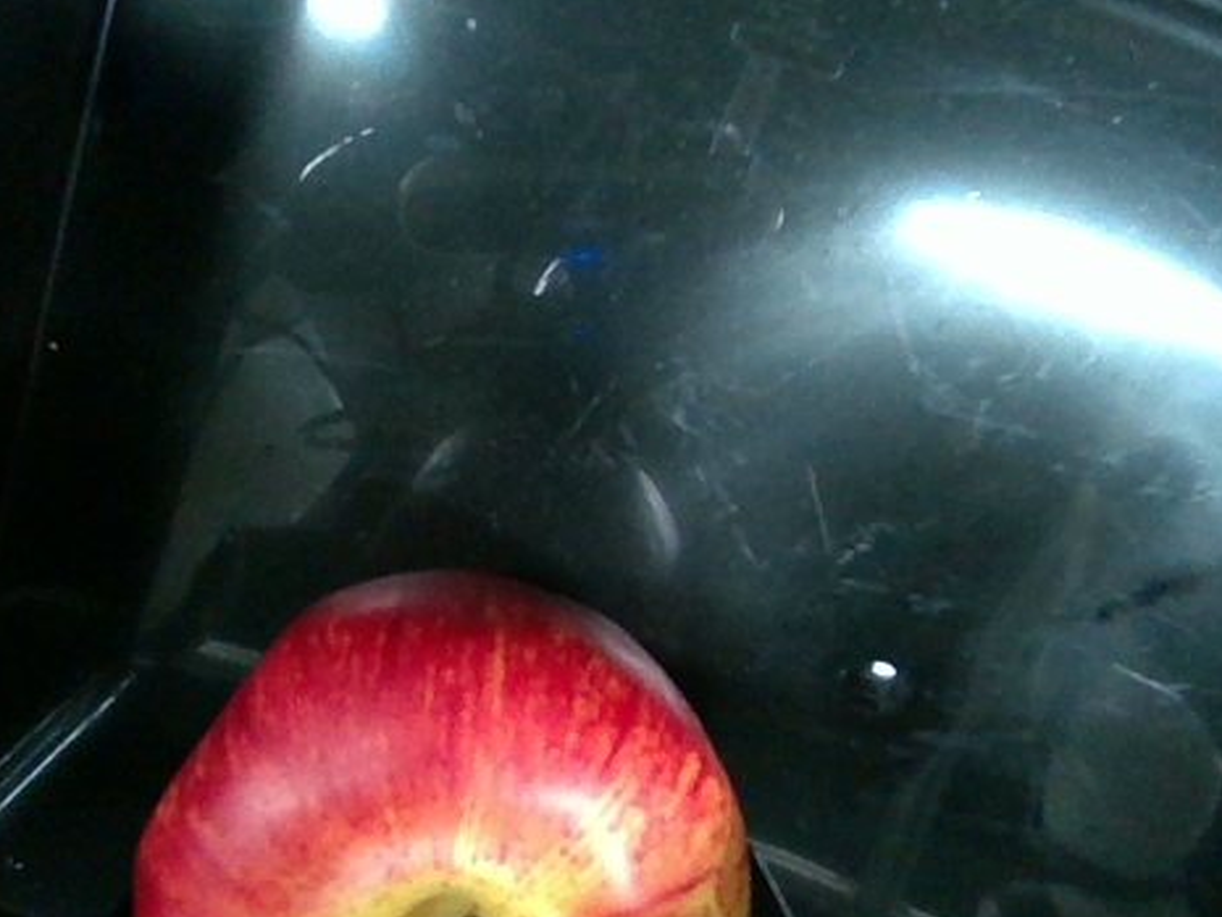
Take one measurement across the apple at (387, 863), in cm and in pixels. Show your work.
Actual span ~ 7.3 cm
Edges: (137, 863), (747, 863)
Apparent span = 747 - 137 = 610 px
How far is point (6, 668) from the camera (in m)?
0.182
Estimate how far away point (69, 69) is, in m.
0.146
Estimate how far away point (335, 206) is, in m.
0.154
